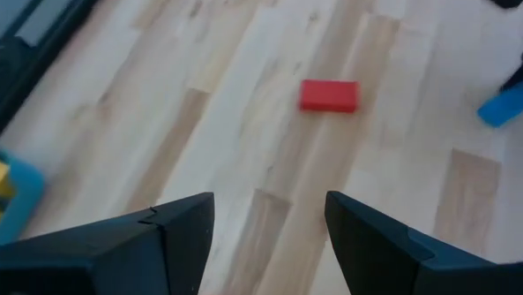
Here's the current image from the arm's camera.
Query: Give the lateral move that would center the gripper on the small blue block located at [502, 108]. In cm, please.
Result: Right by 24.7 cm
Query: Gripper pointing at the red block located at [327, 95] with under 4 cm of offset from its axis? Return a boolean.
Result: False
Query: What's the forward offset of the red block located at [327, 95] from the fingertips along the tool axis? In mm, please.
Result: About 219 mm
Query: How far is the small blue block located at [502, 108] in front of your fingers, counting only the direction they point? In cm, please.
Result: About 18.6 cm
